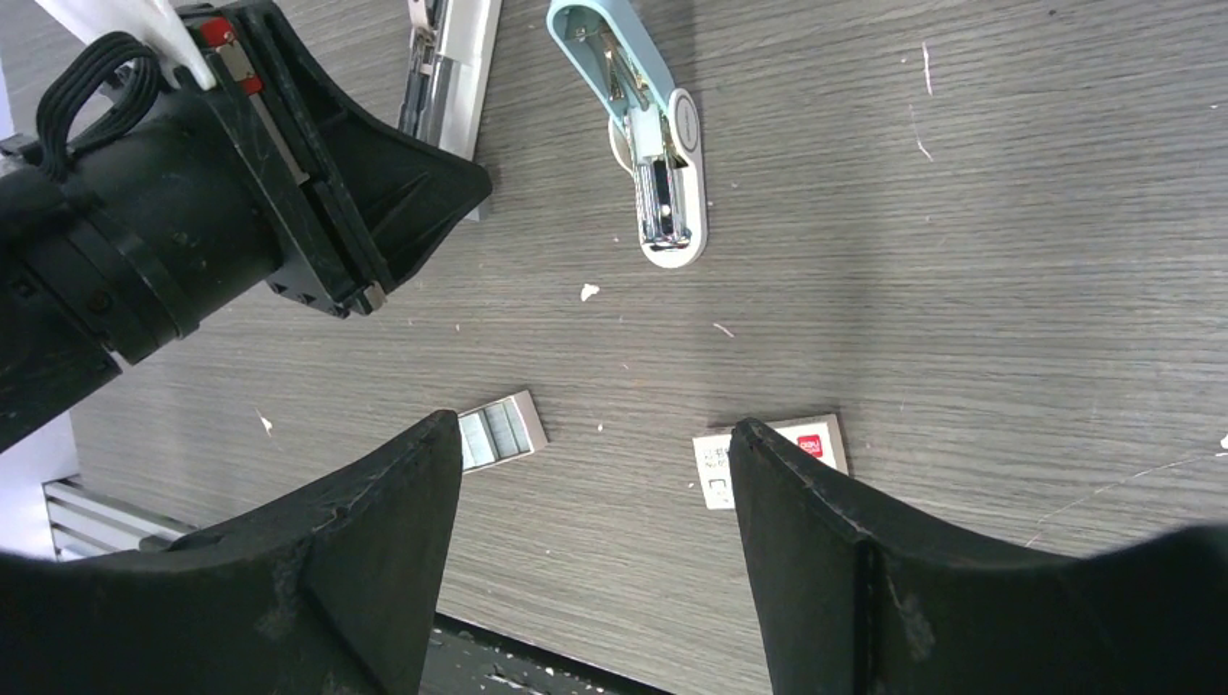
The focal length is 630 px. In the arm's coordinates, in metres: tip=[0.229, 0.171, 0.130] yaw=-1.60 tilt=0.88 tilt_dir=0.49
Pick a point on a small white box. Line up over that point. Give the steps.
Small white box: at (816, 430)
Spot straight below the gripper: (750, 364)
Offset right in the picture ~ 0.030 m
Offset up in the picture ~ -0.020 m
Picture right, in the arm's axes = (cos(yaw), sin(yaw)) = (cos(-1.60), sin(-1.60)) = (-0.029, -1.000)
Picture up, in the arm's axes = (-sin(yaw), cos(yaw)) = (1.000, -0.029)
Move = offset right * picture right + offset up * picture up = 0.030 * (-0.029, -1.000) + (-0.020) * (1.000, -0.029) = (-0.021, -0.029) m
New position = tip + move = (0.229, 0.171) + (-0.021, -0.029) = (0.208, 0.142) m
Length of the move = sqrt((-0.021)**2 + (-0.029)**2) = 0.036 m
Already lined up (within 0.02 m)? 0.036 >= 0.02, so no
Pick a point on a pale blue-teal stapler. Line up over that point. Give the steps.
Pale blue-teal stapler: at (594, 28)
Spot straight below the gripper: (750, 364)
Offset right in the picture ~ -0.032 m
Offset up in the picture ~ 0.113 m
Picture right, in the arm's axes = (cos(yaw), sin(yaw)) = (cos(-1.60), sin(-1.60)) = (-0.029, -1.000)
Picture up, in the arm's axes = (-sin(yaw), cos(yaw)) = (1.000, -0.029)
Move = offset right * picture right + offset up * picture up = -0.032 * (-0.029, -1.000) + 0.113 * (1.000, -0.029) = (0.114, 0.029) m
New position = tip + move = (0.229, 0.171) + (0.114, 0.029) = (0.343, 0.200) m
Length of the move = sqrt(0.114**2 + 0.029**2) = 0.118 m
Already lined up (within 0.02 m)? 0.118 >= 0.02, so no
